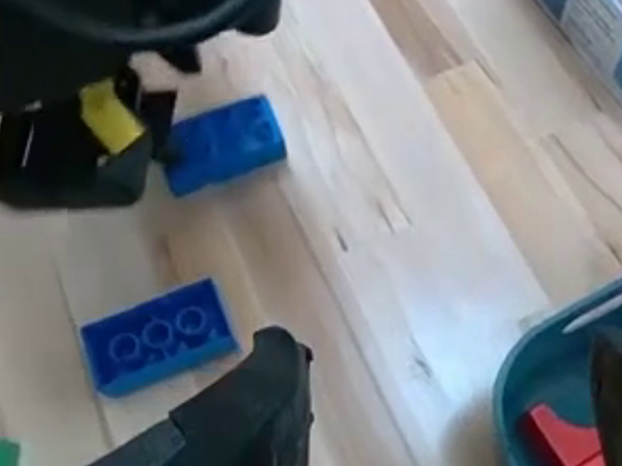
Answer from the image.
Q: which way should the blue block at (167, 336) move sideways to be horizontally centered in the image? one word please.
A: Right.
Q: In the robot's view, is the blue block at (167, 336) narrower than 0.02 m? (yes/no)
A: No.
